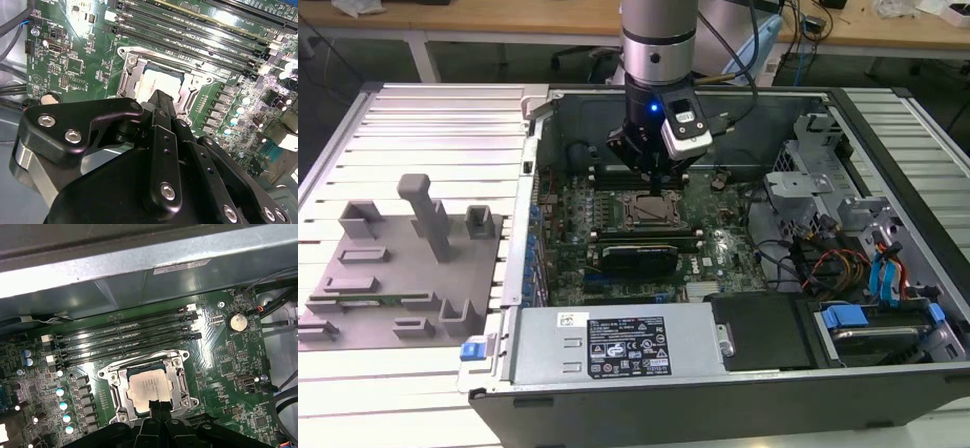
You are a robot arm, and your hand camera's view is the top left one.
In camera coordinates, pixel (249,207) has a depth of 8.2 cm.
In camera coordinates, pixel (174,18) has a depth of 17.0 cm.
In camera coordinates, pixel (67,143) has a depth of 6.6 cm.
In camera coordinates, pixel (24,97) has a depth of 23.4 cm.
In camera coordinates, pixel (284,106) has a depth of 19.3 cm.
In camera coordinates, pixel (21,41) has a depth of 20.1 cm.
